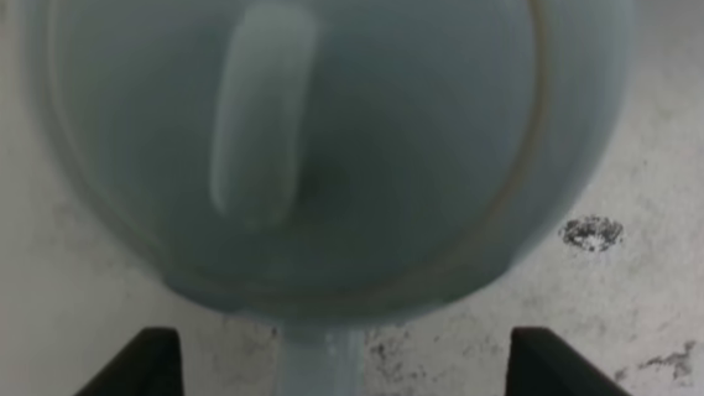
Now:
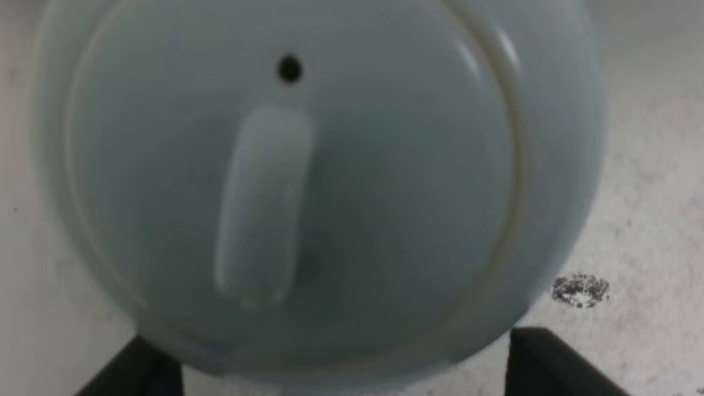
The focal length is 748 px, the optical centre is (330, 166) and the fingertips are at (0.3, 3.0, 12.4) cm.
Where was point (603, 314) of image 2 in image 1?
[615, 258]
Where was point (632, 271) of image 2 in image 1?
[647, 213]
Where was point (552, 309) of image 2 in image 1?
[563, 254]
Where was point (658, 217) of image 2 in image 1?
[676, 156]
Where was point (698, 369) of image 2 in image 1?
out of view
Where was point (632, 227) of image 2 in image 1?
[649, 167]
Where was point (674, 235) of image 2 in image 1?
[692, 176]
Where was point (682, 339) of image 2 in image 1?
[696, 283]
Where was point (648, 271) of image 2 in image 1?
[664, 213]
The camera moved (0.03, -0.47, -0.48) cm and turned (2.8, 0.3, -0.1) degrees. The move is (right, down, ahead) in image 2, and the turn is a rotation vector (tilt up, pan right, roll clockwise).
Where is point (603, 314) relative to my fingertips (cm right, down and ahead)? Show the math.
Match in image 1: (615, 258)
Lens distortion: small
Without the rotation = (615, 258) rotated by (-2.8, -0.3, 0.1) degrees = (612, 296)
Parallax in y = 296 - 314 = -18 px
Pixels from centre = 296 - 166 = 130 px
Depth = (focal length × move down - pixels from centre × move ahead) / parallax = (748 × (-0.47) - 130 × (-0.48)) / (-18) = (-351.56 - (-62.4)) / (-18) = -289.16 / (-18) = 16.1 cm
Right of the camera = (x - centre x) × depth / focal length = (603 - 330) × 16.1 / 748 = 5.9 cm
Down from the camera = (y - centre y) × depth / focal length = (314 - 166) × 16.1 / 748 = 3.2 cm
From the fingertips = (right, down, depth) - fingertips = (5.9, 3.2, 16.1) - (0.3, 3.0, 12.4) = (5.6, 0.2, 3.7) cm
If I closed now, would that point be between the fingertips? no
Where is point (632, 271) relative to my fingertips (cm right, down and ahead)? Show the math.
Match in image 1: (647, 213)
Lens distortion: small
Without the rotation = (647, 213) rotated by (-2.8, -0.3, 0.1) degrees = (644, 250)
Parallax in y = 250 - 271 = -21 px
Pixels from centre = 250 - 166 = 84 px
Depth = (focal length × move down - pixels from centre × move ahead) / parallax = (748 × (-0.47) - 84 × (-0.48)) / (-21) = (-351.56 - (-40.32)) / (-21) = -311.24 / (-21) = 14.8 cm
Right of the camera = (x - centre x) × depth / focal length = (632 - 330) × 14.8 / 748 = 6.0 cm
Down from the camera = (y - centre y) × depth / focal length = (271 - 166) × 14.8 / 748 = 2.1 cm
From the fingertips = (right, down, depth) - fingertips = (6.0, 2.1, 14.8) - (0.3, 3.0, 12.4) = (5.7, -0.9, 2.4) cm
If I closed now, would that point be between the fingertips? no
